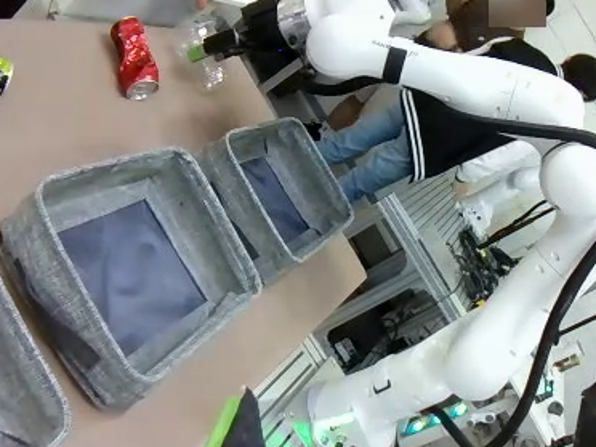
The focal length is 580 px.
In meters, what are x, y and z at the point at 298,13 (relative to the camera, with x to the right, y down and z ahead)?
(-0.006, -0.336, 0.897)

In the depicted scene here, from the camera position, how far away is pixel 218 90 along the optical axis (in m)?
1.069

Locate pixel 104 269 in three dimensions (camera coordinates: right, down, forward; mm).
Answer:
(-223, 51, 643)

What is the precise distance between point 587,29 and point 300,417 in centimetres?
289.0

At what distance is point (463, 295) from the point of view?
2.090 m

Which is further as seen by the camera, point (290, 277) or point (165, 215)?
point (290, 277)

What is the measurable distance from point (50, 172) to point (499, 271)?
92.27 inches

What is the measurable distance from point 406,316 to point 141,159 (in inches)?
79.71

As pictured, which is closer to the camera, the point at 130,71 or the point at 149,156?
the point at 149,156

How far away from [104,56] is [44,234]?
0.431 meters

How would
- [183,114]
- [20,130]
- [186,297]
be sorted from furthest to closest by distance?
1. [183,114]
2. [186,297]
3. [20,130]

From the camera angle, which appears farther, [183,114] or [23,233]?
[183,114]

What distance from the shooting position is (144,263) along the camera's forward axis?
0.701 m

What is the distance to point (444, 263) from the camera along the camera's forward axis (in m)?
2.095

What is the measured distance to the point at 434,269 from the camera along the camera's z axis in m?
2.008

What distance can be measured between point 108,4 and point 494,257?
6.662 ft

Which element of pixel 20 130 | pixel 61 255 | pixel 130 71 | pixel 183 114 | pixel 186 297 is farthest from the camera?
pixel 183 114

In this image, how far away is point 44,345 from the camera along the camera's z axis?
0.535 meters

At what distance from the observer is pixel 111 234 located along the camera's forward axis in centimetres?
68.1

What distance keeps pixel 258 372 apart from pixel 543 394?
1670 millimetres

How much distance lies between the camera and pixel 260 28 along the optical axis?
3.014 feet

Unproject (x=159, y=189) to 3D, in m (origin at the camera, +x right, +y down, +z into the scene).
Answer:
(-0.187, -0.046, 0.768)

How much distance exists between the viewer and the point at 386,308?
2.570 m
